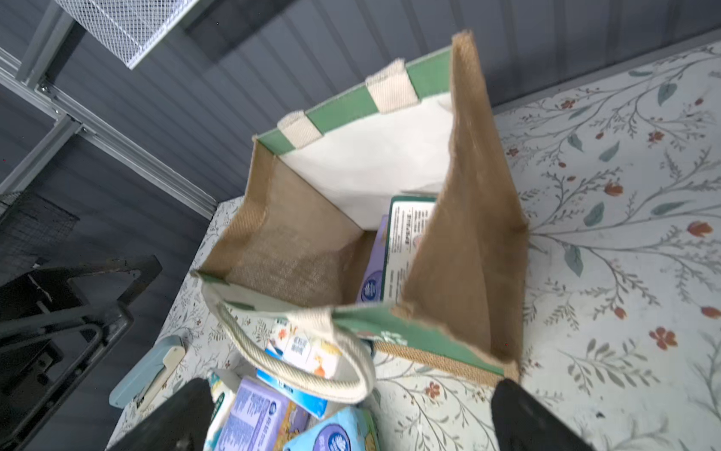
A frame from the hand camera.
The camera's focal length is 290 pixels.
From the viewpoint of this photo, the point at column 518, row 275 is 31.8 centimetres away.
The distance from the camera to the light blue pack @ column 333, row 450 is 29.0 centimetres.
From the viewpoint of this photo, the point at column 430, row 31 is 41.9 centimetres away.
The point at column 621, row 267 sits 29.1 centimetres from the camera.
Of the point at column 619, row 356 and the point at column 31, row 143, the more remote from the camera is the point at column 31, row 143.
